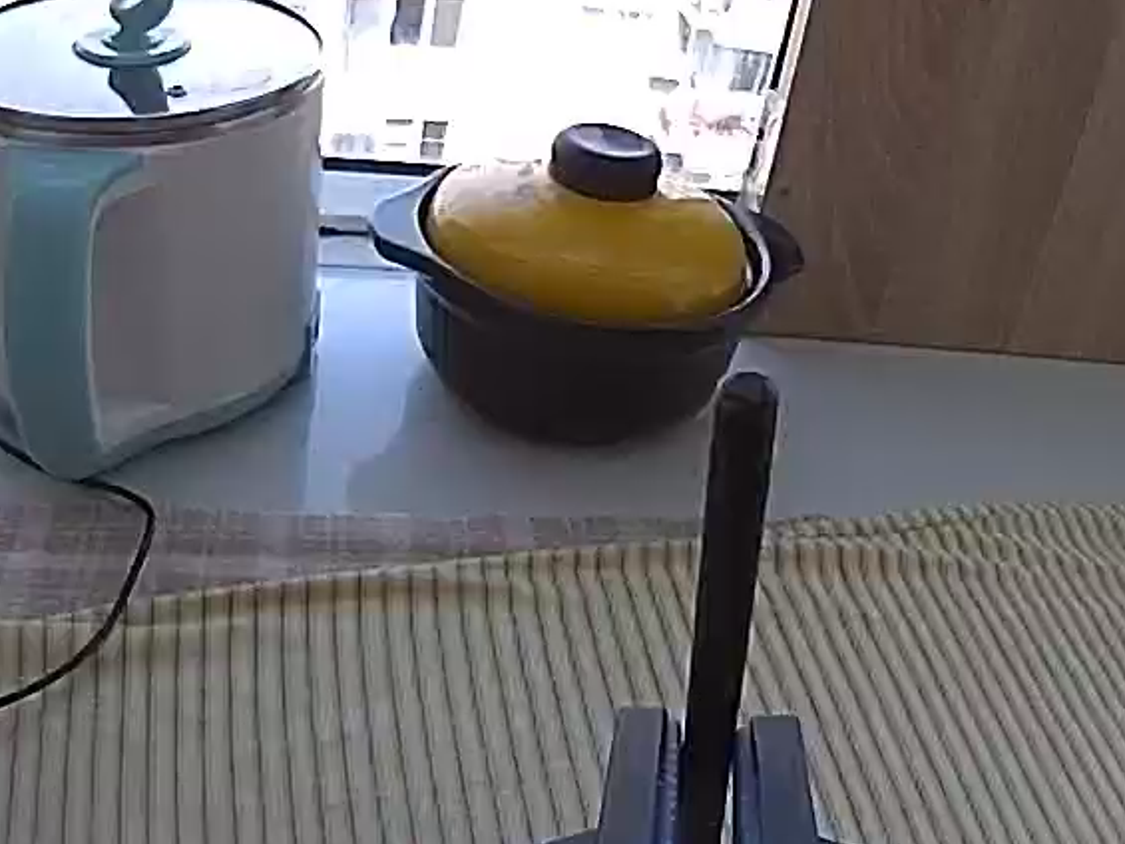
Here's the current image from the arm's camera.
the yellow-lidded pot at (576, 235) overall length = 142 mm
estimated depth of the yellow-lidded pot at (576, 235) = 512 mm
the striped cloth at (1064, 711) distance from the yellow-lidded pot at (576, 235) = 281 mm
